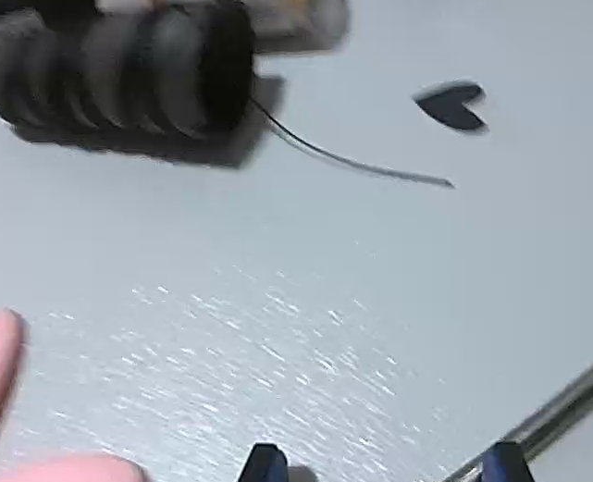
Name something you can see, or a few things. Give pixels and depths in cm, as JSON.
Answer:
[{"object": "table", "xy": [296, 330], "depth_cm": 15.1}]

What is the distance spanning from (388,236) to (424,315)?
1.08 inches

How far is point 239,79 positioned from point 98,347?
0.302ft

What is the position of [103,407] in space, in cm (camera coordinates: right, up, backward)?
(-5.4, -4.4, -14.5)

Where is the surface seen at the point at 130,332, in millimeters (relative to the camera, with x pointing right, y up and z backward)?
(-48, -25, -157)

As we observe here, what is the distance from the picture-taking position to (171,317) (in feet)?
0.517

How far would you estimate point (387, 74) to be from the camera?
0.204 meters

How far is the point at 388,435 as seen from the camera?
13.3cm

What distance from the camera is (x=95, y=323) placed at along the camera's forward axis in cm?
16.0

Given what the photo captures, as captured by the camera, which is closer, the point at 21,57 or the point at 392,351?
the point at 392,351

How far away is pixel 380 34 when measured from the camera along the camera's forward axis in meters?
0.218

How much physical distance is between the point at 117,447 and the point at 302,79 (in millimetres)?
141

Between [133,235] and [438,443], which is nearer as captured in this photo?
[438,443]

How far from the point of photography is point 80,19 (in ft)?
0.606

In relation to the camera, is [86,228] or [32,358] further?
[86,228]

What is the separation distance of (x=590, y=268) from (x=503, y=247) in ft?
0.090

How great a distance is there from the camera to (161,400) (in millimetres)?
144

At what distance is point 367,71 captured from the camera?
20.6 centimetres
